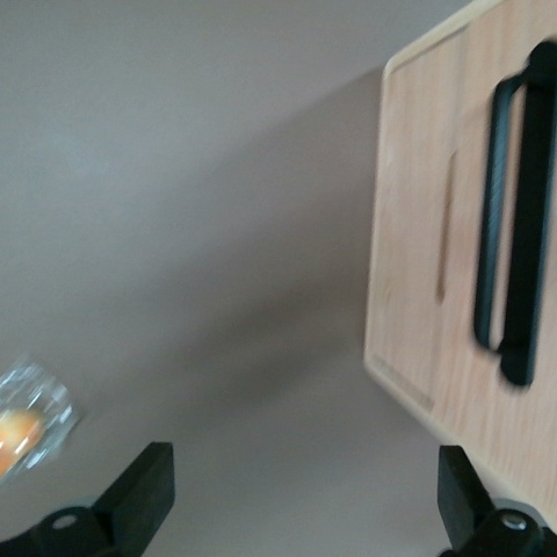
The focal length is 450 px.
How far is the closed top drawer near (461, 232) from the end of the gripper fingers? Roughly is fine.

The closed top drawer lies roughly 22 centimetres from the fingertips.

To point the jaws dead-on at the wrapped pastry, how much should they move horizontally and vertically in the end effector's frame? Roughly is fine.

Relative to where the gripper currently aims, the wrapped pastry lies 28 centimetres to the left and 12 centimetres down.

How far does the hand need to go straight ahead to be even with the wrapped pastry? Roughly is fine.

The remaining forward travel before the fingers are even with the wrapped pastry is 22 centimetres.

